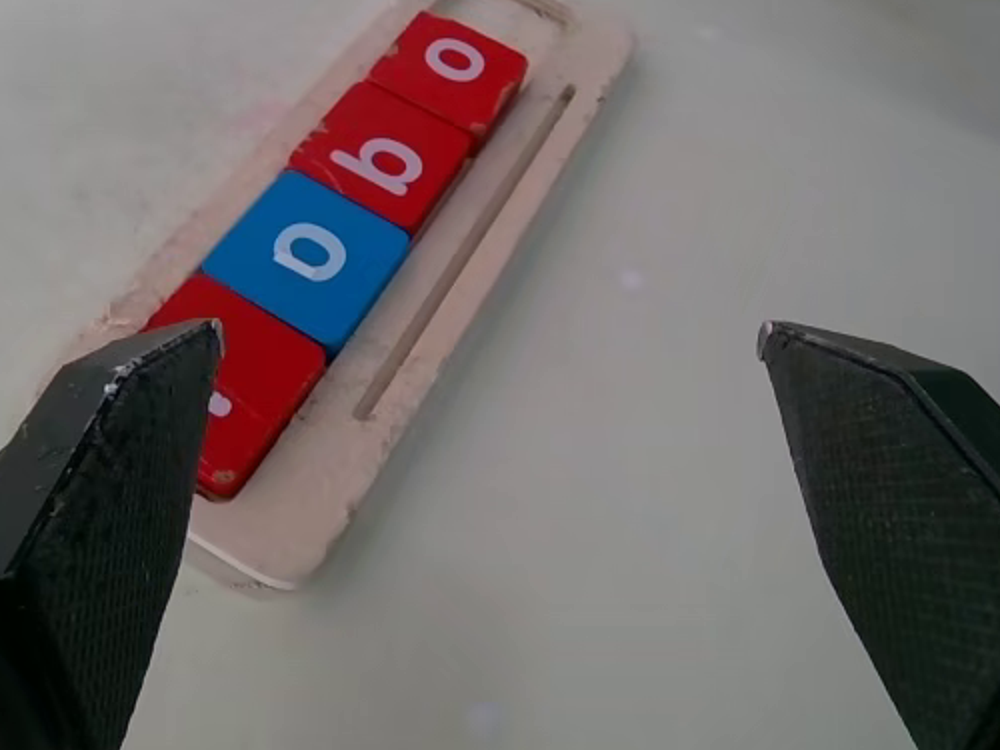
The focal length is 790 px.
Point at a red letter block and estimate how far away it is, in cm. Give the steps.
Pixel: (379, 151)
Endpoints: (323, 120), (445, 188)
Span in the image = √((445 - 323)² + (188 - 120)²) = 140 px
Physical span ≈ 3.1 cm
Distance from the camera = focal length × physical span / span in the image = 790 × 3.1 / 140 = 17.5 cm
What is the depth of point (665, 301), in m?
0.179
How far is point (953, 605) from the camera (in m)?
0.067
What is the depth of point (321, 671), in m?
0.127
